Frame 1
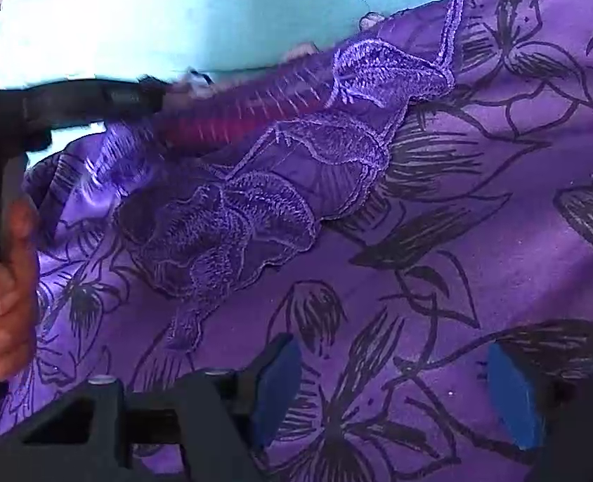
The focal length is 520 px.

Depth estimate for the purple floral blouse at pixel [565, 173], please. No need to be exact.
Somewhere near 169 millimeters.
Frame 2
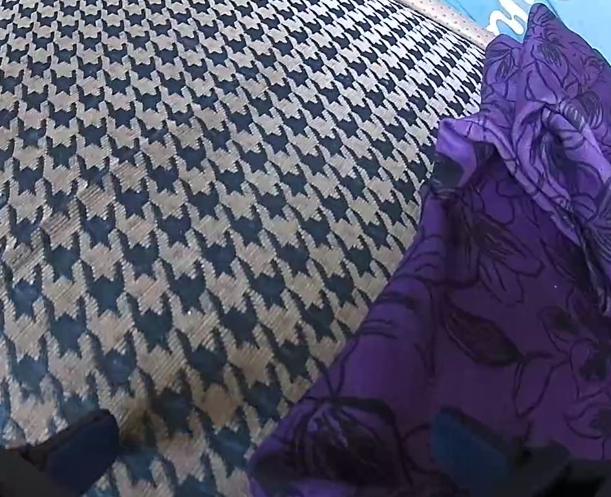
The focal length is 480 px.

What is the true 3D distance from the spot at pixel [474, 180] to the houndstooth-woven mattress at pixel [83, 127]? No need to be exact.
Roughly 222 millimeters in a straight line.
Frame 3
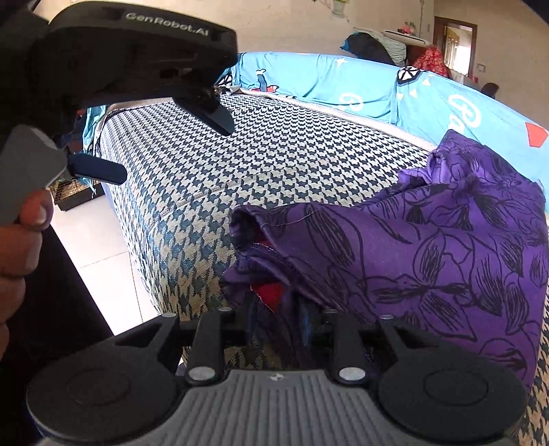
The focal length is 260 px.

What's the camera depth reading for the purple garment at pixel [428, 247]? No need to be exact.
The purple garment at pixel [428, 247] sits about 182 millimeters away.
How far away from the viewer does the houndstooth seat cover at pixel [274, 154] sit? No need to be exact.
Approximately 397 millimeters.
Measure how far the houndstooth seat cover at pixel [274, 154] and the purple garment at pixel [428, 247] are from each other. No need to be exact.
Best guess: 286 millimeters.
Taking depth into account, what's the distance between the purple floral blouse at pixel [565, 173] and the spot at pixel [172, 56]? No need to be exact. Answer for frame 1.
Best guess: 308 millimeters.
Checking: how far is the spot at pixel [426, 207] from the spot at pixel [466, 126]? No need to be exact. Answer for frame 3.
roughly 355 millimeters
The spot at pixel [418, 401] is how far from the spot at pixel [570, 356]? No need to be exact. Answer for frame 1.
My estimate is 51 millimeters.
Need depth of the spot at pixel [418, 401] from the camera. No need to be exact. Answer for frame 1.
161 millimeters or so.
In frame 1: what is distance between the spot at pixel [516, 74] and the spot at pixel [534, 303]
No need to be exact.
Approximately 114 millimeters.
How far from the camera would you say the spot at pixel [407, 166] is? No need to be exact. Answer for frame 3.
About 374 millimeters from the camera.
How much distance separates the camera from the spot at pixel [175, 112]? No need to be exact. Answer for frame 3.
Close to 620 millimeters.
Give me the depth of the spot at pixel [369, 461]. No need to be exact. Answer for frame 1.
Its depth is about 158 millimeters.
